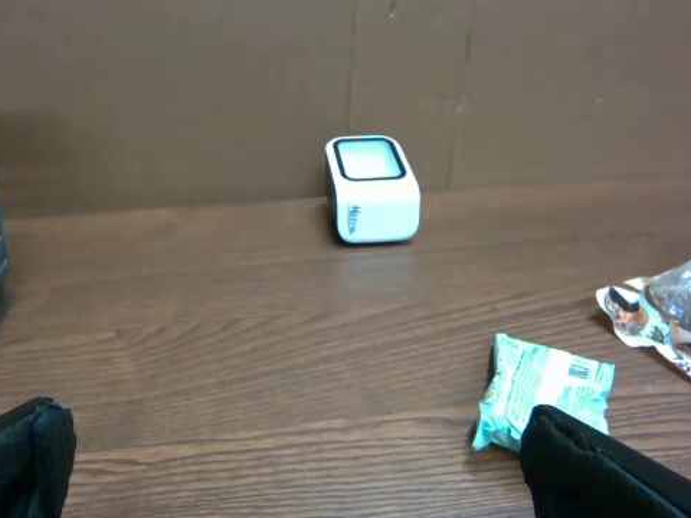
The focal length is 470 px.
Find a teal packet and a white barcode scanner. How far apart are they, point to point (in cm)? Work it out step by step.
Teal packet: at (543, 376), depth ≈ 30.0 cm
White barcode scanner: at (373, 189), depth ≈ 48.8 cm
Difference across the image ≈ 16.8 cm
Depth difference = 48.8 - 30.0 = 18.8 cm
Straight-line distance = sqrt(difference across the image^2 + depth difference^2) = sqrt(16.8^2 + 18.8^2) = 25.2 cm
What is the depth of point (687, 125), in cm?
64.8
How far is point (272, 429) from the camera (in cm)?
30.1
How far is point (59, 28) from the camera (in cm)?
51.2
